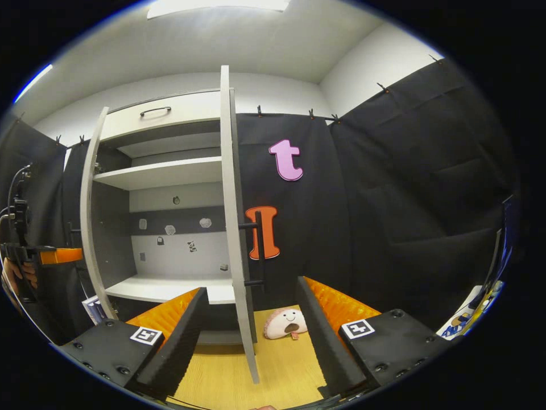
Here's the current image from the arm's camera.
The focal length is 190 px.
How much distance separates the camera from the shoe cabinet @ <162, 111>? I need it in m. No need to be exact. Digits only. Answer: 0.19
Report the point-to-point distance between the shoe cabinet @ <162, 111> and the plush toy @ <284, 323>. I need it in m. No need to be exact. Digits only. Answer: 0.41
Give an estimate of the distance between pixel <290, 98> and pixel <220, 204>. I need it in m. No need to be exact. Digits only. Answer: 0.95
